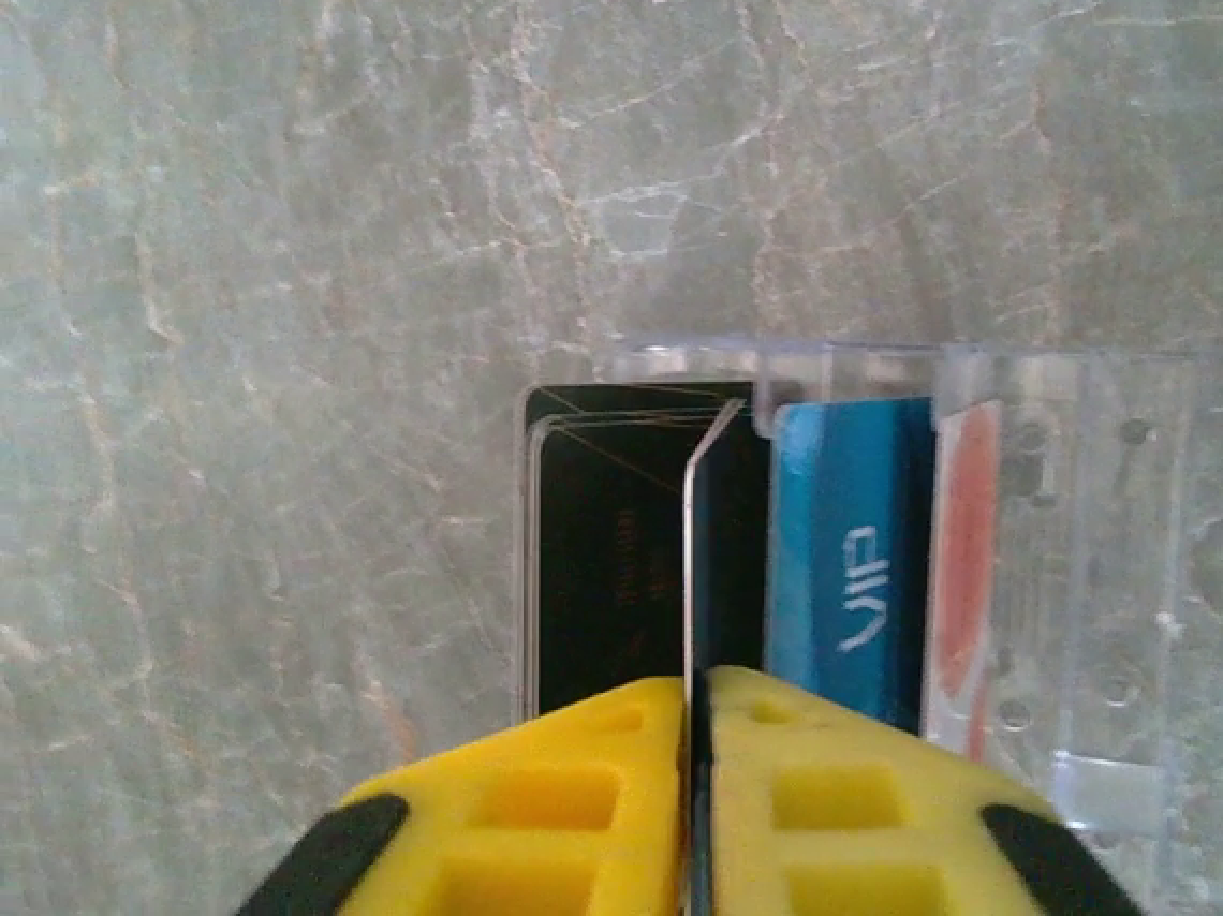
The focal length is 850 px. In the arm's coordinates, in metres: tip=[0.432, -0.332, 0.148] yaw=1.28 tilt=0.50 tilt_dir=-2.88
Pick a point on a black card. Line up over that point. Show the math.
Black card: at (601, 554)
Where the gripper would land: (751, 627)
Offset right in the picture ≈ -0.018 m
Offset up in the picture ≈ 0.012 m
Picture right, in the arm's axes = (cos(yaw), sin(yaw)) = (cos(1.28), sin(1.28)) = (0.287, 0.958)
Picture up, in the arm's axes = (-sin(yaw), cos(yaw)) = (-0.958, 0.287)
Move = offset right × picture right + offset up × picture up = -0.018 × (0.287, 0.958) + 0.012 × (-0.958, 0.287) = (-0.017, -0.014) m
Target = tip + move = (0.432, -0.332) + (-0.017, -0.014) = (0.415, -0.346) m
Length of the move = √((-0.017)² + (-0.014)²) = 0.022 m
Lined up already (within 0.02 m)? 0.022 ≥ 0.02, so no
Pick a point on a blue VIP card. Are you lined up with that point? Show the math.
Blue VIP card: at (852, 554)
Where the gripper would land: (751, 627)
Offset right in the picture ≈ 0.013 m
Offset up in the picture ≈ 0.008 m
Picture right, in the arm's axes = (cos(yaw), sin(yaw)) = (cos(1.28), sin(1.28)) = (0.287, 0.958)
Picture up, in the arm's axes = (-sin(yaw), cos(yaw)) = (-0.958, 0.287)
Move = offset right × picture right + offset up × picture up = 0.013 × (0.287, 0.958) + 0.008 × (-0.958, 0.287) = (-0.004, 0.015) m
Target = tip + move = (0.432, -0.332) + (-0.004, 0.015) = (0.428, -0.317) m
Length of the move = √((-0.004)² + 0.015²) = 0.016 m
Lined up (within 0.02 m)? 0.016 < 0.02, so yes
